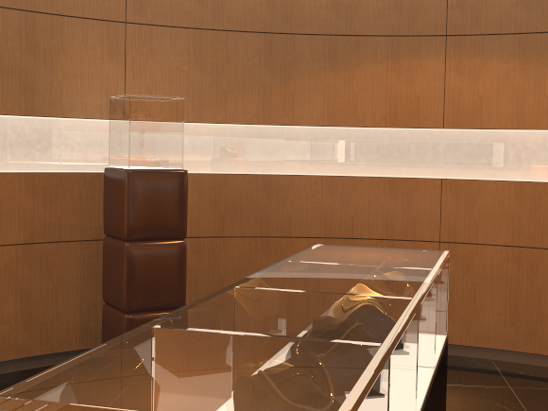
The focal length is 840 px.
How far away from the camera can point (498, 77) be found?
21.5 feet

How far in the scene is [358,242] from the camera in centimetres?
692

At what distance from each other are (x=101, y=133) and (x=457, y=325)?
3.21m

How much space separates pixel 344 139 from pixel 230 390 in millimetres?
5489

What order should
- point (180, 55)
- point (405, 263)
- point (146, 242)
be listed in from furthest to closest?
point (180, 55) → point (146, 242) → point (405, 263)

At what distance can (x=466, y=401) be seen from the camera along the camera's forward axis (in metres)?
5.60

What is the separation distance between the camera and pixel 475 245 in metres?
6.69

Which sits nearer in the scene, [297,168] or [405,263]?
[405,263]

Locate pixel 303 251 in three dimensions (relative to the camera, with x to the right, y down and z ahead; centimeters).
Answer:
(13, 20, 355)

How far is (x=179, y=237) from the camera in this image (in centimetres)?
585

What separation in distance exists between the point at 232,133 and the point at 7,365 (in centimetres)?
245

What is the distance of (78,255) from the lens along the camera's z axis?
635cm

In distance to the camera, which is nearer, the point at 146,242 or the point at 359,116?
the point at 146,242

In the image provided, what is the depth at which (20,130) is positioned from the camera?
19.7ft

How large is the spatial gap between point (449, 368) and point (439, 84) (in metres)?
2.25

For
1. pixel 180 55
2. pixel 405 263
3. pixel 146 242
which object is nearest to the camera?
pixel 405 263

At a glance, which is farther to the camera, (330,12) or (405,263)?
(330,12)

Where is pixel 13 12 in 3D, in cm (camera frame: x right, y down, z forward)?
(-183, -135, 591)

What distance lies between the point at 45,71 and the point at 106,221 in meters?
1.20

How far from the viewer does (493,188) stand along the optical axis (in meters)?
6.61

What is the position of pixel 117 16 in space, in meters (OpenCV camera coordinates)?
(-1.19, -1.44, 6.38)

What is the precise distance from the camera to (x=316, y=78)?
6.84 metres

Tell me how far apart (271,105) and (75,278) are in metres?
2.07
